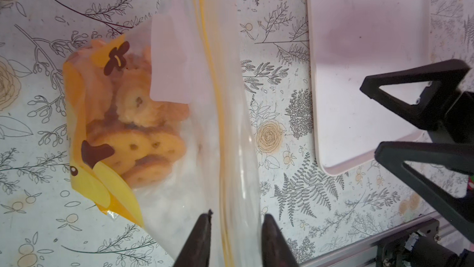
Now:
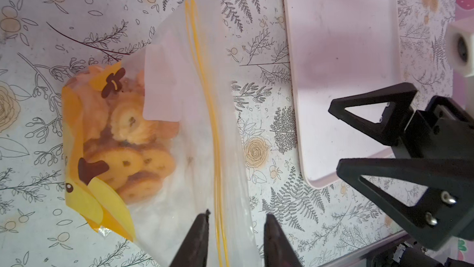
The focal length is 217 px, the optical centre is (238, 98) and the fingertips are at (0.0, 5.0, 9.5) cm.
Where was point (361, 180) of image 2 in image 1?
[404, 167]
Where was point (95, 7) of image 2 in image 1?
out of view
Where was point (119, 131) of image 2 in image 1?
[125, 112]
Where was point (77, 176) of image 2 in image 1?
[81, 159]
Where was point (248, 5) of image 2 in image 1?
out of view
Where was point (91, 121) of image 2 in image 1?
[94, 100]
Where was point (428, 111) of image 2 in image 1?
out of view
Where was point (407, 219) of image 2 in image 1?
[456, 213]
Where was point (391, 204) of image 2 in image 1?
[437, 195]
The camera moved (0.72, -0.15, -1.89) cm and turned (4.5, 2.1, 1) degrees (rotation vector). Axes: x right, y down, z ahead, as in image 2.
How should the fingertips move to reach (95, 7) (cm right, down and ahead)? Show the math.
In image 1: out of view, so can't triangulate
Depth ≈ 20.7 cm
Right of the camera ≈ -13.6 cm
Down from the camera ≈ -8.1 cm
Offset = (right, down, depth) - fingertips = (-13.6, -8.1, 20.7) - (0.0, 5.0, 9.5) = (-13.6, -13.1, 11.2) cm
Would the fingertips close on that exact spot? no
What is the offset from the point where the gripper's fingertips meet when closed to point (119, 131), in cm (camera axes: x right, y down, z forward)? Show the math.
In image 1: (125, 112)
Lens distortion: small
With the camera's turn undone = (125, 112) rotated by (-4.5, -2.1, -1) degrees = (114, 132)
Shift in x = 114 - 119 = -5 px, too small to triangulate
Depth ≈ 15.4 cm
Right of the camera ≈ -8.4 cm
Down from the camera ≈ 2.1 cm
Offset = (right, down, depth) - fingertips = (-8.4, 2.1, 15.4) - (0.0, 5.0, 9.5) = (-8.4, -2.9, 5.9) cm
Would the fingertips close on that exact spot? no
